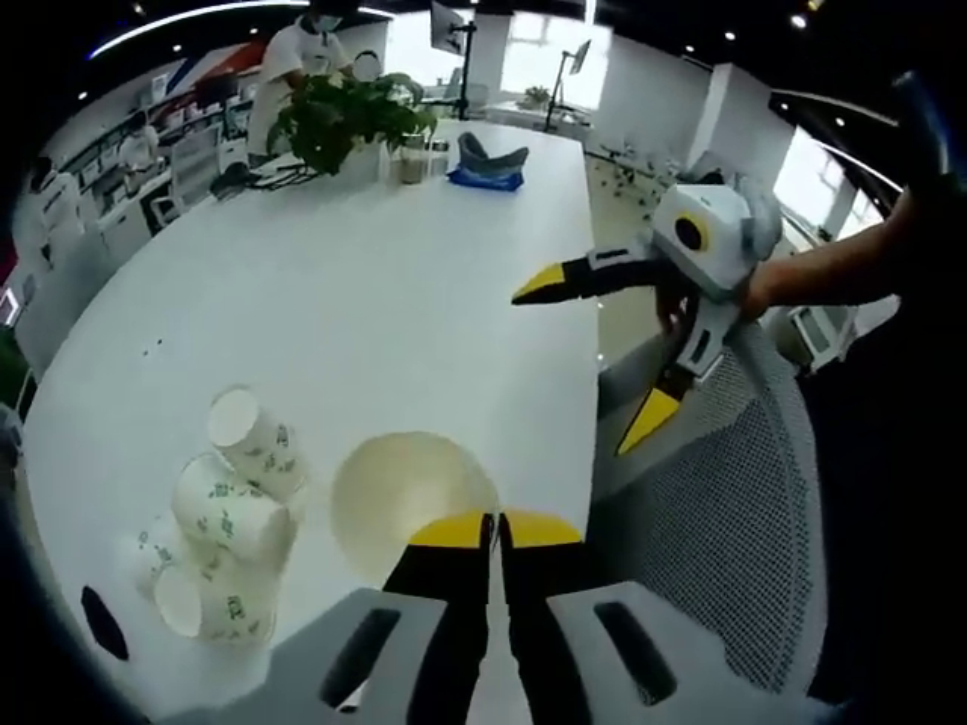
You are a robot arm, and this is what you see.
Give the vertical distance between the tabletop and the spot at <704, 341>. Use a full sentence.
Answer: Measured up from the tabletop, the spot at <704, 341> is at 144mm.
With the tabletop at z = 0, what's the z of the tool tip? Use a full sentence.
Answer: The tool tip's height over the tabletop is 131mm.
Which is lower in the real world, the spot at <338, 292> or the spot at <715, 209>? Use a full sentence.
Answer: Of the spot at <338, 292> and the spot at <715, 209>, the spot at <338, 292> is lower.
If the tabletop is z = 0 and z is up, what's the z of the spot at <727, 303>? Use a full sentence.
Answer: Measured up from the tabletop, the spot at <727, 303> is at 167mm.
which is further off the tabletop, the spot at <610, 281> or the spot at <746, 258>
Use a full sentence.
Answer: The one that's higher is the spot at <746, 258>.
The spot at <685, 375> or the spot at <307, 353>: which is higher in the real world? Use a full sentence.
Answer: Of the spot at <685, 375> and the spot at <307, 353>, the spot at <685, 375> is higher.
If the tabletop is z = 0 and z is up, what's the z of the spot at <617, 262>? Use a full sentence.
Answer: Relative to the tabletop, the height of the spot at <617, 262> is 144mm.
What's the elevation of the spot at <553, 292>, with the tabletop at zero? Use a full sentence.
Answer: Relative to the tabletop, the height of the spot at <553, 292> is 108mm.
